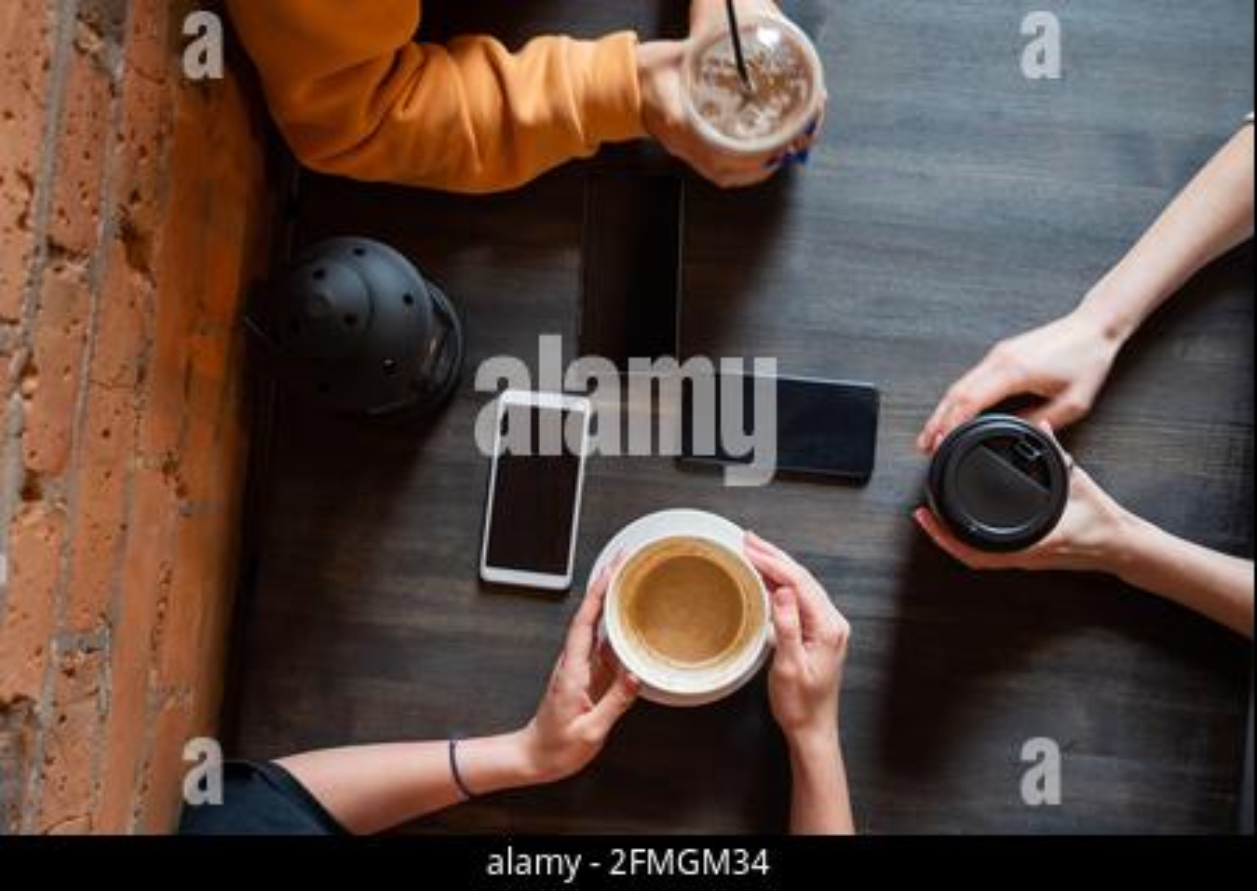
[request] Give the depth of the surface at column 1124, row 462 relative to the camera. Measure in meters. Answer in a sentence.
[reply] The z-distance from the camera to the surface at column 1124, row 462 is 1.31 metres.
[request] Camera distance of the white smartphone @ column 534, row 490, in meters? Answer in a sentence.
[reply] Measured from the camera, the white smartphone @ column 534, row 490 is 1.32 metres away.
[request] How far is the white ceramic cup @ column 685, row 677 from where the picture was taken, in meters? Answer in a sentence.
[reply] In camera coordinates, the white ceramic cup @ column 685, row 677 has a depth of 1.23 metres.
